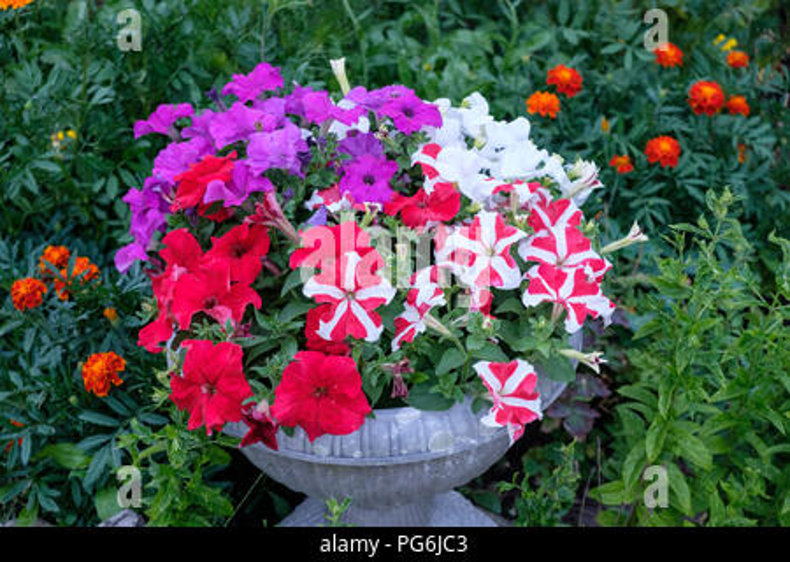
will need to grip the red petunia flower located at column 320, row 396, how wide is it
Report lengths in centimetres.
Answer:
8 centimetres
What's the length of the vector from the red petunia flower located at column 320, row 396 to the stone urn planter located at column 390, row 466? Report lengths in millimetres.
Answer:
103 millimetres
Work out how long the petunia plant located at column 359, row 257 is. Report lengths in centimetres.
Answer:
41 centimetres
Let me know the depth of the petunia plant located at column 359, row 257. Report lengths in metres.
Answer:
0.93 metres
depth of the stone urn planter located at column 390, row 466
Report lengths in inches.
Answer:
39 inches
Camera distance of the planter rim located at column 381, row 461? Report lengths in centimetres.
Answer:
97 centimetres
